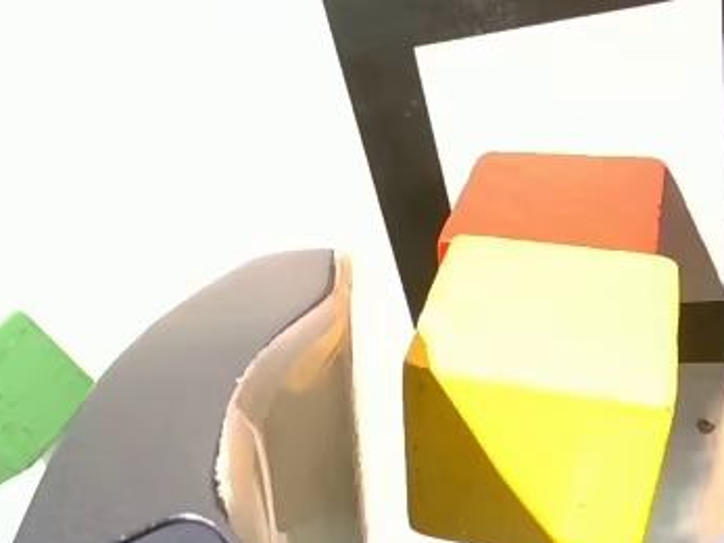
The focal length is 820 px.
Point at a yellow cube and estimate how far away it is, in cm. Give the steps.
Position in the image: (541, 366)
Opposite edges: (406, 388), (670, 418)
Size in pixels = √((670 − 406)² + (418 − 388)²) = 266 px
Real size ≈ 3.9 cm
Distance = focal length × real size / size in pixels = 820 × 3.9 / 266 = 12.0 cm
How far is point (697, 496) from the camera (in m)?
0.227
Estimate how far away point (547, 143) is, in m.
0.180
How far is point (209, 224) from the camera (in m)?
0.226
